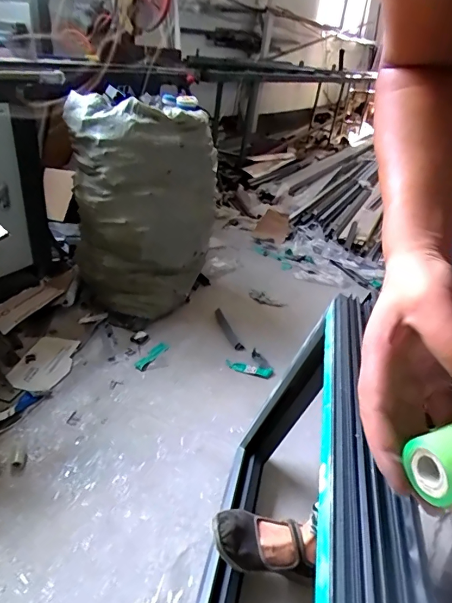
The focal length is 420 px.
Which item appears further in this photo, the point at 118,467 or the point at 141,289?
the point at 141,289

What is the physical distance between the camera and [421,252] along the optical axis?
0.285 m

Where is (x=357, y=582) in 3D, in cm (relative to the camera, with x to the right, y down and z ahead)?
(9.9, 21.1, 31.9)

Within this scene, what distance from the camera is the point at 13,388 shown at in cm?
108.3

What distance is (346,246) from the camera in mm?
2023

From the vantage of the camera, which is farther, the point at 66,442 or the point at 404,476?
the point at 66,442

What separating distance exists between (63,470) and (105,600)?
28.8 cm

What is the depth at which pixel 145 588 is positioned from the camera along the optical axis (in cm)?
71.6

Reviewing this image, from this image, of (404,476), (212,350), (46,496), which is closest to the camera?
(404,476)

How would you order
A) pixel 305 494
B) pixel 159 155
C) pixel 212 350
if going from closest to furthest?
pixel 305 494, pixel 159 155, pixel 212 350

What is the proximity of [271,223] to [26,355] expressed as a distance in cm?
143.3

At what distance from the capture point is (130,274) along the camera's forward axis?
4.750 feet

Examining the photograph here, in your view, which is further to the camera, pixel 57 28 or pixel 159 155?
pixel 57 28

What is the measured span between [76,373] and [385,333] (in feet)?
3.444

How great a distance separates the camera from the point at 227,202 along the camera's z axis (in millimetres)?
2459

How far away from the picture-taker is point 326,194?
2732 mm

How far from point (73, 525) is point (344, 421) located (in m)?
0.616

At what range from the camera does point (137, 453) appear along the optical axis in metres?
0.960

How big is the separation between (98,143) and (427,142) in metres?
0.947

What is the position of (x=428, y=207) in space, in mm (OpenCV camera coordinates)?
(149, -69, 311)

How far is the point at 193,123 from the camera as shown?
1211 millimetres

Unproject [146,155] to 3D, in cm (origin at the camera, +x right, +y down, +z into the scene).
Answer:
(-21.4, -39.3, 114.4)

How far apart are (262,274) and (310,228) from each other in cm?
55.4
